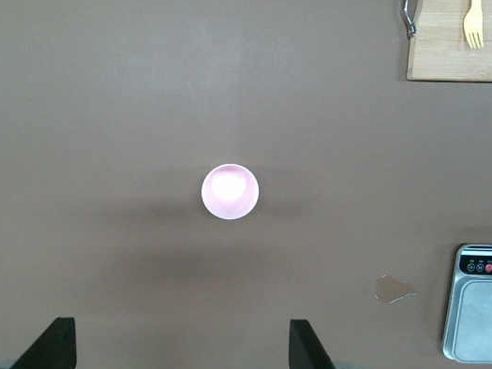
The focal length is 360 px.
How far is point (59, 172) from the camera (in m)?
0.565
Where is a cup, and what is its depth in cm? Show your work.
Location: (230, 190)
Edge pixels: (201, 191), (259, 191)
Apparent size = 259 - 201 = 58 px
Physical size ≈ 8.8 cm
Depth = focal length · physical size / apparent size = 360 · 8.8 / 58 = 54.6 cm
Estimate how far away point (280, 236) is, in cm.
58.7
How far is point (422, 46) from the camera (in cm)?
53.2
